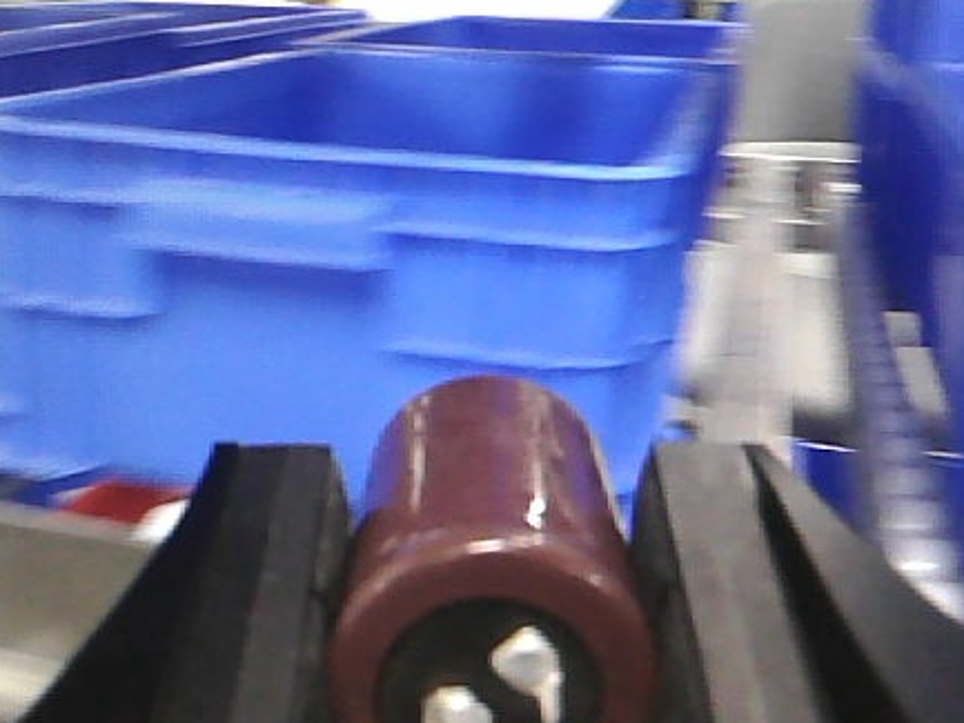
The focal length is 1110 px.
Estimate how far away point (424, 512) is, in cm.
10.3
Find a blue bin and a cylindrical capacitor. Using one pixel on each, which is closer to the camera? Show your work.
Blue bin: at (332, 205), depth: about 42.7 cm
Cylindrical capacitor: at (497, 508), depth: about 10.3 cm
Comparison: 10.3 < 42.7
Closer to the camera: cylindrical capacitor
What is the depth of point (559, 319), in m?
0.418
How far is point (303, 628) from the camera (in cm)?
8.6
